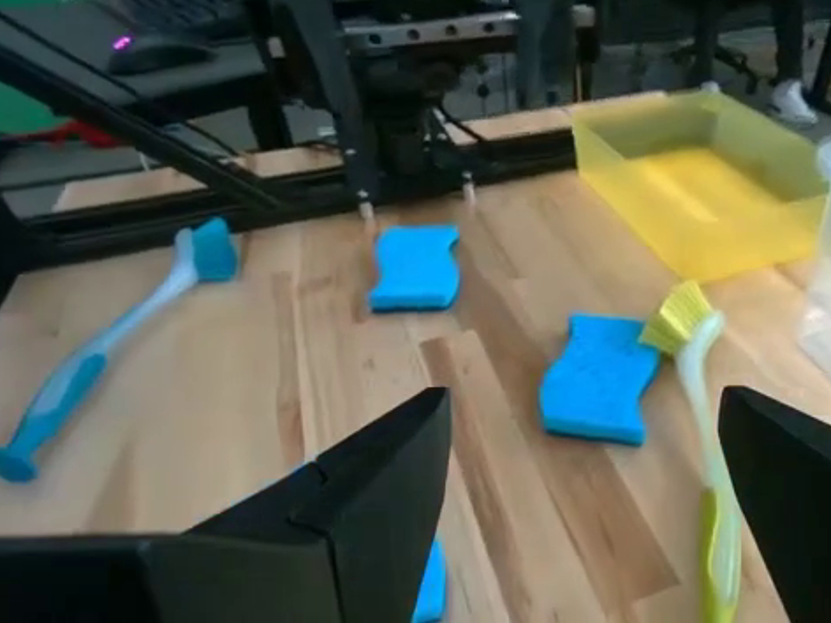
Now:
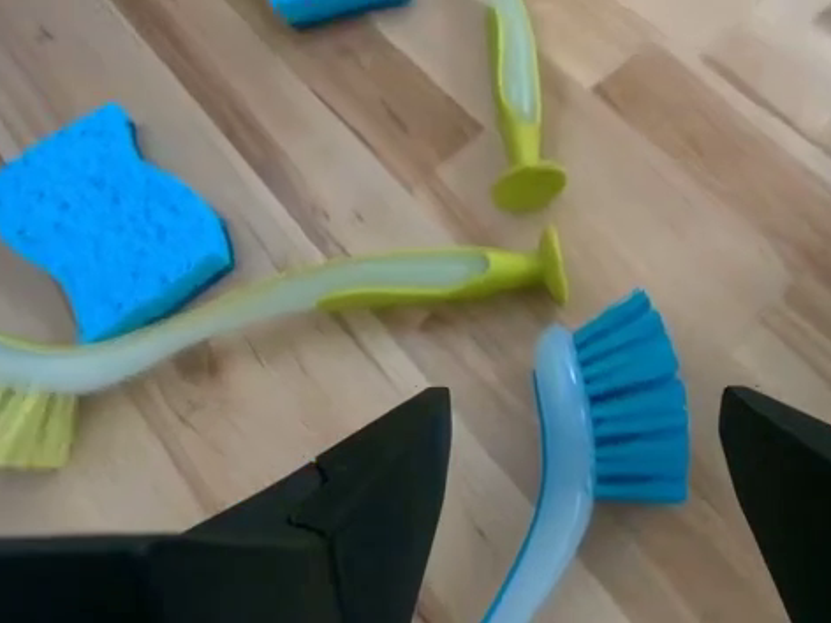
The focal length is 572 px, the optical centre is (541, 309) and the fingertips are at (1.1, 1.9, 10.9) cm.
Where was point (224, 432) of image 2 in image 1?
out of view
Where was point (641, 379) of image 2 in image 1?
out of view
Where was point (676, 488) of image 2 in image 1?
out of view
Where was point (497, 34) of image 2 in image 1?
[714, 519]
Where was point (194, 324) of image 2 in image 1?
out of view
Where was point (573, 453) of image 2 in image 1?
out of view
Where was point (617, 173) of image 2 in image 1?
out of view
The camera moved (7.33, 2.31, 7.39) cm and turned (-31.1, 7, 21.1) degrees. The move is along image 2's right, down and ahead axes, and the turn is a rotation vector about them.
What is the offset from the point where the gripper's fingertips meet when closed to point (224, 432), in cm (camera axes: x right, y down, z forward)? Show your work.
In image 1: out of view, so can't triangulate
Depth by eye ~ 21.9 cm
Right of the camera ~ -12.3 cm
Down from the camera ~ 4.7 cm
From the fingertips = (right, down, depth) - fingertips = (-12.3, 4.7, 21.9) - (1.1, 1.9, 10.9) = (-13.4, 2.8, 11.0) cm
Between the fingers? no
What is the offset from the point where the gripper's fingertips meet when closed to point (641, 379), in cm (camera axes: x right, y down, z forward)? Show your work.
In image 1: out of view, so can't triangulate
Depth by eye ~ 17.4 cm
Right of the camera = (x - centre x) * depth / focal length = (641 - 541) * 17.4 / 572 = 3.0 cm
Down from the camera = (y - centre y) * depth / focal length = (379 - 309) * 17.4 / 572 = 2.1 cm
From the fingertips = (right, down, depth) - fingertips = (3.0, 2.1, 17.4) - (1.1, 1.9, 10.9) = (1.9, 0.2, 6.5) cm
Between the fingers? no
